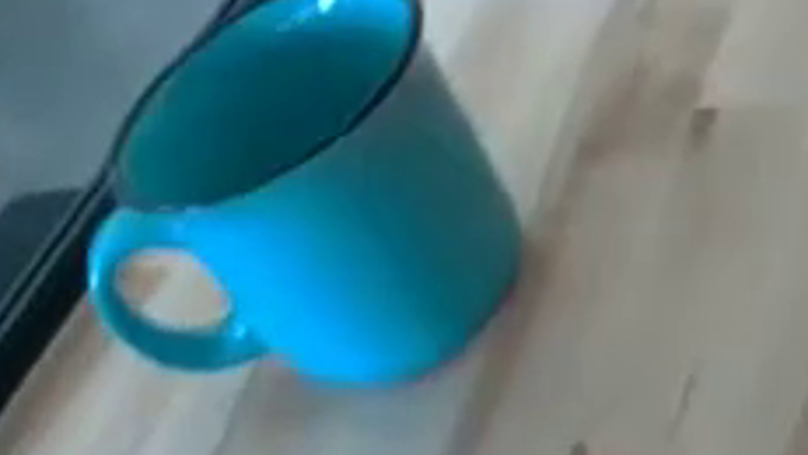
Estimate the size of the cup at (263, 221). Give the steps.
Physical size ≈ 13.4 cm
Opposite edges: (91, 299), (470, 128)
Apparent size = √((470 − 91)² + (299 − 128)²) = 416 px
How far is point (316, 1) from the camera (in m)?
0.376
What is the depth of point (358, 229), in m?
0.334
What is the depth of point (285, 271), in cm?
34.0
